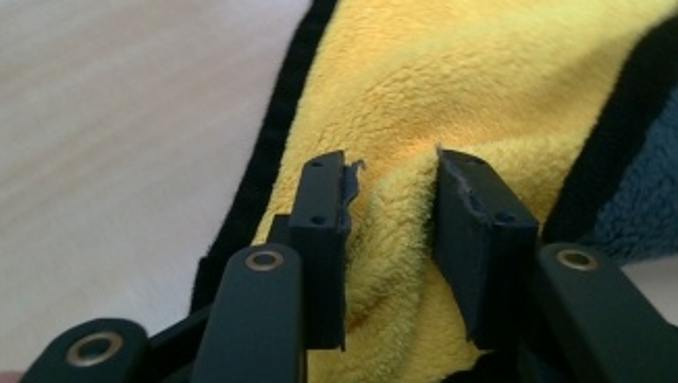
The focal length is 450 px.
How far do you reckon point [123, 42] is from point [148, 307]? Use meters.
0.090 metres
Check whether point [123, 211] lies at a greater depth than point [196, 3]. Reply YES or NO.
NO
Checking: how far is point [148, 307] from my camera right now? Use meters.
0.116 metres
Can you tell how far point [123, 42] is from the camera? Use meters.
0.151 metres
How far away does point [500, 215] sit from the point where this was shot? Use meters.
0.078 metres
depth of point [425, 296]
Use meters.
0.095 metres
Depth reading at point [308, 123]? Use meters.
0.115 metres
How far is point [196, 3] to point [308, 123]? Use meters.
0.073 metres
